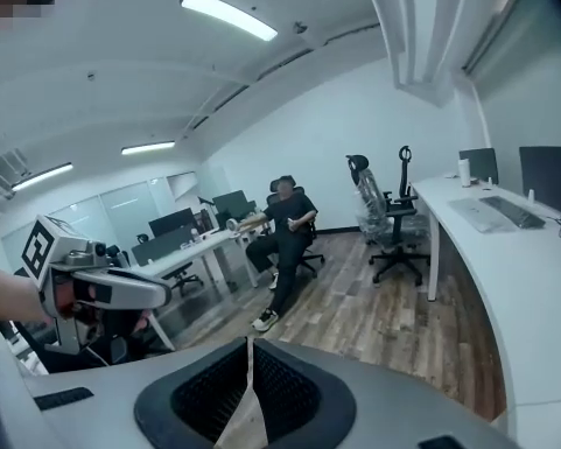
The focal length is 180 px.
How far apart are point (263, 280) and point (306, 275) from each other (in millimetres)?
567

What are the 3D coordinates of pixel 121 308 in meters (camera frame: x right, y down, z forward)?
(-0.157, 0.080, 0.121)

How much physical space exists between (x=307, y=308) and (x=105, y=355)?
1467 mm

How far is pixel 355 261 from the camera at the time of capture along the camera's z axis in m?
2.078

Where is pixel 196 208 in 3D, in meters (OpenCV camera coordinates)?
(-2.319, -0.508, 4.611)

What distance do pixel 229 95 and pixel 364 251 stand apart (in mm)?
4117

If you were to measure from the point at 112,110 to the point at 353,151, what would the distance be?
13.953 ft

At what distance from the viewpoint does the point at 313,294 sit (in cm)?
165.5

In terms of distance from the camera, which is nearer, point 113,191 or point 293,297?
point 293,297

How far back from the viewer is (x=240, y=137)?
3.727 m

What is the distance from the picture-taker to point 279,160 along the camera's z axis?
11.279 ft

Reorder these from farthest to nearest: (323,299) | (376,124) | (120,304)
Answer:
(376,124) > (323,299) > (120,304)

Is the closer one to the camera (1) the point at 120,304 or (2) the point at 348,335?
(1) the point at 120,304

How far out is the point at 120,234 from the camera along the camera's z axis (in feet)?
9.374

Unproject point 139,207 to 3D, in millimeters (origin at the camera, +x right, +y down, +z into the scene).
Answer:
(-3152, -506, 3273)

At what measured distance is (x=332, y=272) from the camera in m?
1.973

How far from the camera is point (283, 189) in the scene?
220.1cm

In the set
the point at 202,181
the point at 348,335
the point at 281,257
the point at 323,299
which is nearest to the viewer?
the point at 348,335

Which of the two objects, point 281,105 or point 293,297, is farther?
point 281,105

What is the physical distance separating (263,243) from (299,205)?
0.602m

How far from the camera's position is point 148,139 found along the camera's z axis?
3.488 m

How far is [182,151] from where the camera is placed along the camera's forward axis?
4.283 m

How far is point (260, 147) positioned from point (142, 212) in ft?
9.824
